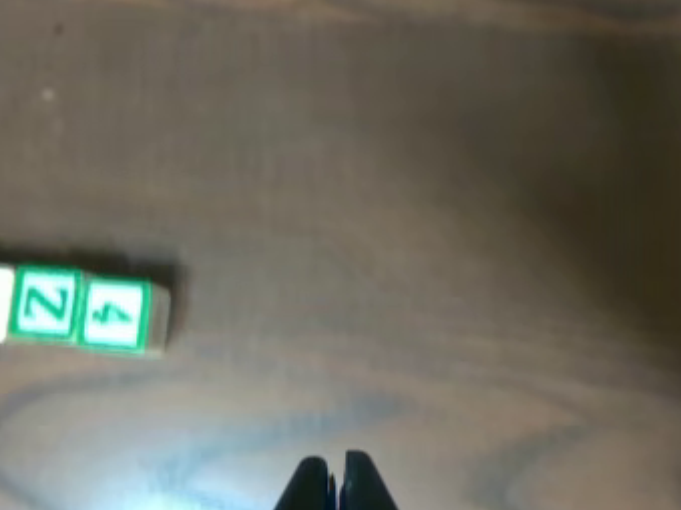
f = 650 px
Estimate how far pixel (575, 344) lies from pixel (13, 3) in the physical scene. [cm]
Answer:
32.1 cm
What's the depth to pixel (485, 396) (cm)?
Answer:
29.0 cm
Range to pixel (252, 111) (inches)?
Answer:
12.4 in
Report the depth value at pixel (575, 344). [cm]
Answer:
29.2 cm
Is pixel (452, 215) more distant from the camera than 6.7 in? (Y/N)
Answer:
Y
